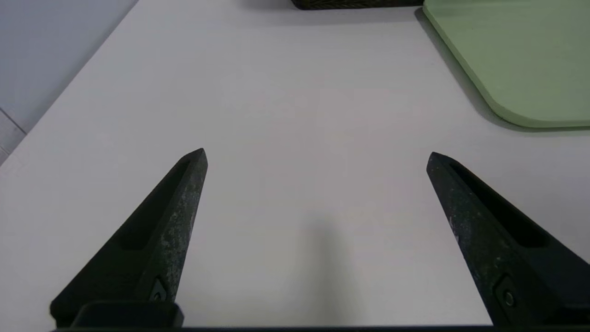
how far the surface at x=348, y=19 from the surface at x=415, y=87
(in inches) 6.7 inches
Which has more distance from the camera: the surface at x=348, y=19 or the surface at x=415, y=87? the surface at x=348, y=19
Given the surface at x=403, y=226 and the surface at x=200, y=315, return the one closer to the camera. the surface at x=200, y=315
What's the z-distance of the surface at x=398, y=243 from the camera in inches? 7.5 inches
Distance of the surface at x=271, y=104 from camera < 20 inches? yep
